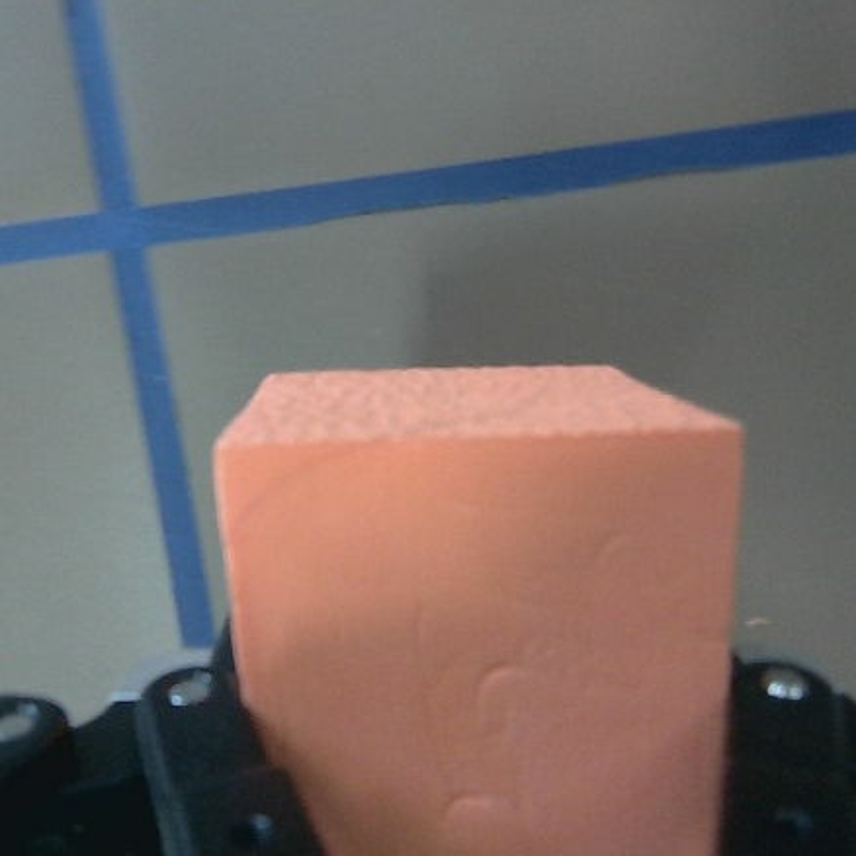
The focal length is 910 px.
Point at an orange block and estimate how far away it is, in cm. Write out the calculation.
Location: (481, 557)
Edge pixels: (233, 611), (731, 611)
Size in the image = 731 − 233 = 498 px
Physical size ≈ 5.8 cm
Depth = focal length × physical size / size in the image = 910 × 5.8 / 498 = 10.6 cm
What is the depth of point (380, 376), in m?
0.163
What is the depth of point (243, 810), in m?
0.082
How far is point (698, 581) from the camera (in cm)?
10.7
